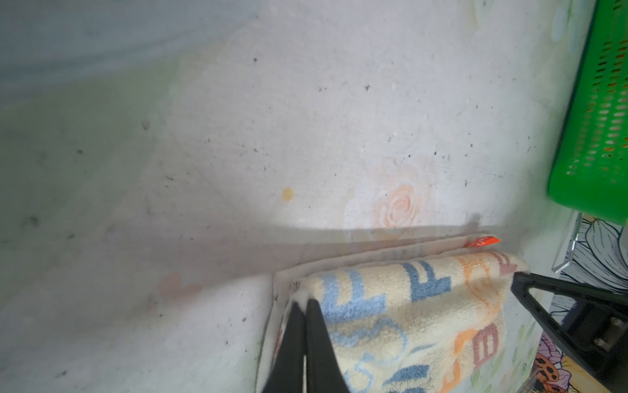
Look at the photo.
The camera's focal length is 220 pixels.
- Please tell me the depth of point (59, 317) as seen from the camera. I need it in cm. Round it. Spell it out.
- seven centimetres
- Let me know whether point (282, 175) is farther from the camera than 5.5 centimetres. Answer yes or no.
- yes
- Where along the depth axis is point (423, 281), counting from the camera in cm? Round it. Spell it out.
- fifteen centimetres
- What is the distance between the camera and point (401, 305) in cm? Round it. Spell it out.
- fourteen centimetres
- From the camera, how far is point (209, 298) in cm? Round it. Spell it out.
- ten centimetres
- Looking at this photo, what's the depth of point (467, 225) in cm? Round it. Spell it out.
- twenty-one centimetres
